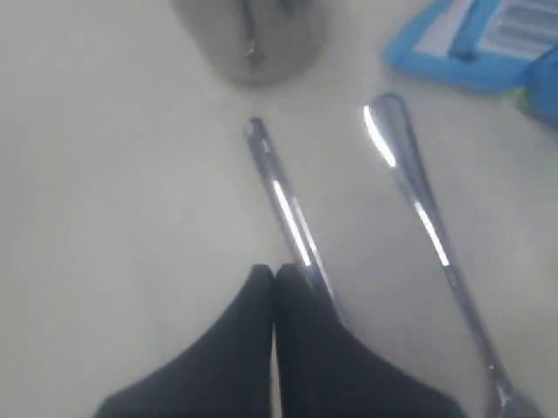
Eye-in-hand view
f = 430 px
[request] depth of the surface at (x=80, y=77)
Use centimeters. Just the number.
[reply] 22.3
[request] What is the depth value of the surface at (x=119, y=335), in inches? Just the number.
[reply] 7.5
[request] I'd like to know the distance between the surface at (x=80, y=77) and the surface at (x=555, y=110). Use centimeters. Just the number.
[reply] 21.7
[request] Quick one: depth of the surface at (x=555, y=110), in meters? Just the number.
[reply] 0.164
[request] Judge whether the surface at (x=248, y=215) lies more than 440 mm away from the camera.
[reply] no
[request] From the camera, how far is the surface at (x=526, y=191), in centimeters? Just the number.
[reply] 17.9
